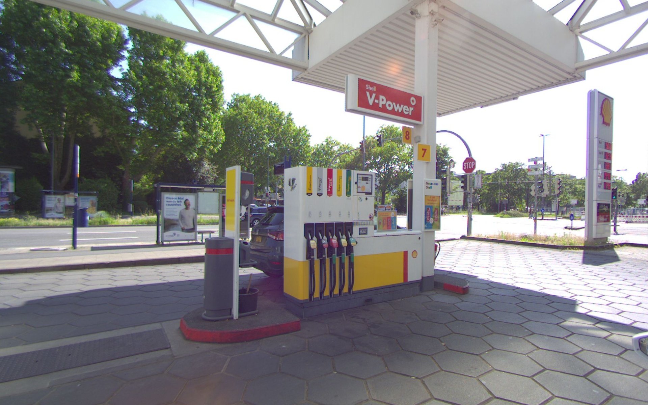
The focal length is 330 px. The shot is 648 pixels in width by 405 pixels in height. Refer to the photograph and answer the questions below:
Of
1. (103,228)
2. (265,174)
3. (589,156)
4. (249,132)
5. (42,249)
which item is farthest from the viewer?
(265,174)

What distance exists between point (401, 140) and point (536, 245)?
359 inches

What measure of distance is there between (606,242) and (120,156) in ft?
155

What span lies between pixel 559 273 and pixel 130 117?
126 ft

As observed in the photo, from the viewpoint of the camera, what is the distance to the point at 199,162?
133ft

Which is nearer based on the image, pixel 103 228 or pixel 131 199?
pixel 103 228

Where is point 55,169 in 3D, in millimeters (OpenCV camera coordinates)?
(-28995, -3619, 35525)

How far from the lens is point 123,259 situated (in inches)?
316

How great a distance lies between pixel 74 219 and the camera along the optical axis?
11.5 meters

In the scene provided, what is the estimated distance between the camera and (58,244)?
39.2 ft

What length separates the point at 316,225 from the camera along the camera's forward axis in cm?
443

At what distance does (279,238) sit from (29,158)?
4551 cm

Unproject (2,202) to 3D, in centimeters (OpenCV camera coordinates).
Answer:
(-2938, -21, 3010)

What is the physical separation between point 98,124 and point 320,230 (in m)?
39.1

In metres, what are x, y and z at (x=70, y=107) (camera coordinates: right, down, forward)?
(-24.54, -8.98, 31.82)

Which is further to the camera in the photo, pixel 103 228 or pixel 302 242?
pixel 103 228

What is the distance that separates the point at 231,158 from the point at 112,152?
57.9ft

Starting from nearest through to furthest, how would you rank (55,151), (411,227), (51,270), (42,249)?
(411,227) < (51,270) < (42,249) < (55,151)

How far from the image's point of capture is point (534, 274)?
7112mm

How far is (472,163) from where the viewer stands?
17890 mm

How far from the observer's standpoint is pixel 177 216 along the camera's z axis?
13202 mm

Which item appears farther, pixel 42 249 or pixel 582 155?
pixel 582 155

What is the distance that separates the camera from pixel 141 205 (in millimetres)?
37017
